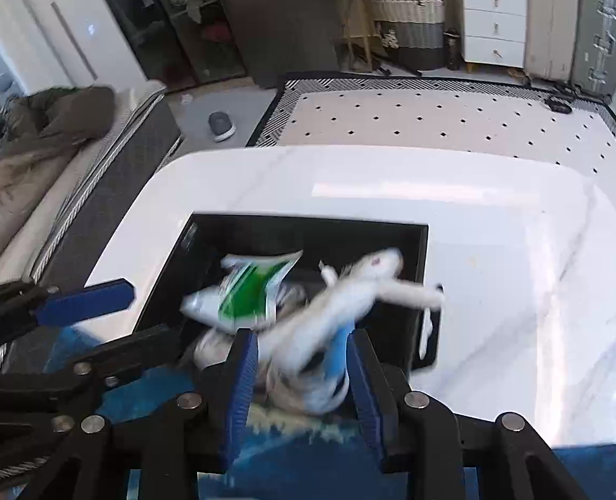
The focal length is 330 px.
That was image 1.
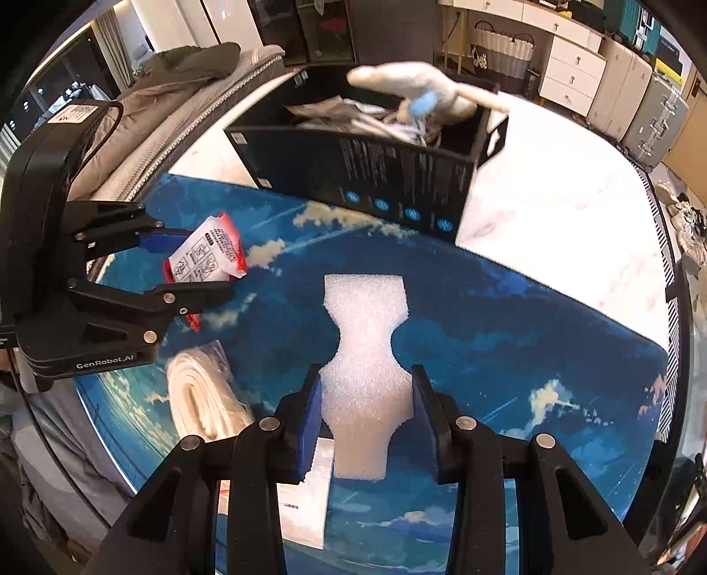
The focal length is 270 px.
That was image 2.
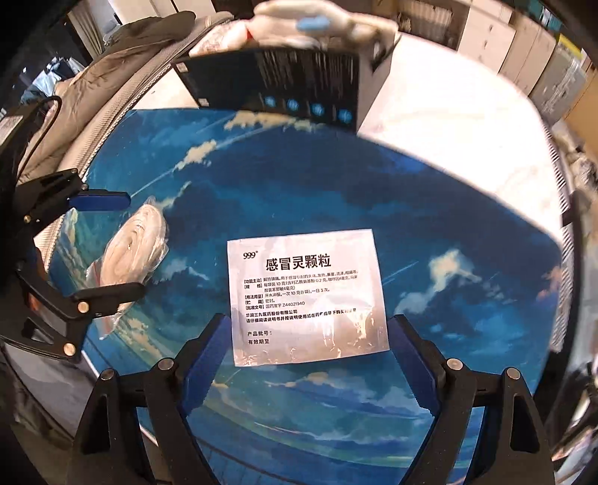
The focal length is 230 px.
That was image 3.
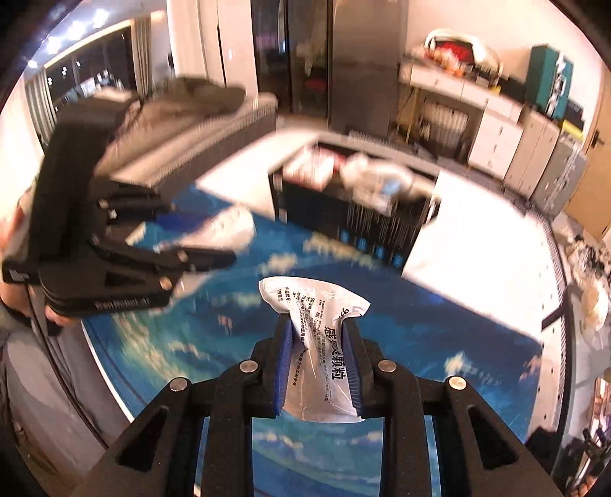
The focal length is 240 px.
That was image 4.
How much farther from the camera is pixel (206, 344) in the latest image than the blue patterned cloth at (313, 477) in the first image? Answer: 4.9 centimetres
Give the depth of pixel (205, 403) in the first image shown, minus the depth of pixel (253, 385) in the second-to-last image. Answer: -6.9 centimetres
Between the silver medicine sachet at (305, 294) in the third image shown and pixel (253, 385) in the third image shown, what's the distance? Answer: about 7.7 centimetres
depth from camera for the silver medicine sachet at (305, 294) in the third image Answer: about 15.3 centimetres
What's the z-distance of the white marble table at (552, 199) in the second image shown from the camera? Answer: about 17.1 centimetres
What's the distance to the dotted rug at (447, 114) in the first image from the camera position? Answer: about 122.9 centimetres
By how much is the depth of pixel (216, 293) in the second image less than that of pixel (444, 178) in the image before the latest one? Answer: 2.2 centimetres
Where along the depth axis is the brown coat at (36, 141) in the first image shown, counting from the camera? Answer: about 64.7 centimetres
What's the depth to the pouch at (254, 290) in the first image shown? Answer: about 19.1 centimetres
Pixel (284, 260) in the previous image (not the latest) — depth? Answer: about 15.9 centimetres
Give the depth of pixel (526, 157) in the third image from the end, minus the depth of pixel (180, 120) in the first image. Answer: -154.8 centimetres
